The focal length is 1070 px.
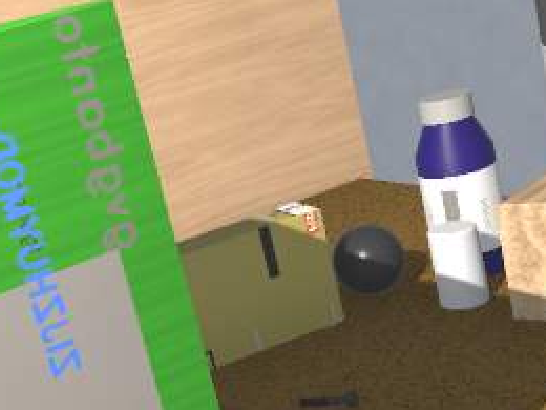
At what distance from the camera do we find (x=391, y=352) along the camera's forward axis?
1.839 feet

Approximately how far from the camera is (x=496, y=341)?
1.790 ft

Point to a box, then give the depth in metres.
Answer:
[261,282], 0.595 metres

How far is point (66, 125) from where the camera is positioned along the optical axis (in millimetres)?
247

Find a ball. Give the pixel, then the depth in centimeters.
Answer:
(368, 259), 62.7 centimeters

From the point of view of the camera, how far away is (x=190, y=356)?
0.27 metres

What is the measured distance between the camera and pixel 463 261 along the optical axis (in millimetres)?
588
